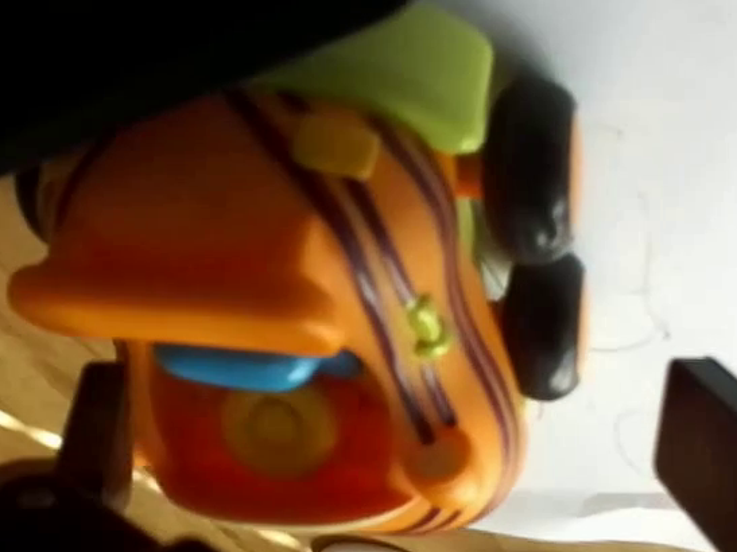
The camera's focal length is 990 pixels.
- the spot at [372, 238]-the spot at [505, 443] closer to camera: the spot at [372, 238]
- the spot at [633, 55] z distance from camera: 160 millimeters
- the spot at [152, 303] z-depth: 127 millimeters
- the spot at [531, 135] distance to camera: 151 millimeters
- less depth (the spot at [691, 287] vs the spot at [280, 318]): the spot at [280, 318]
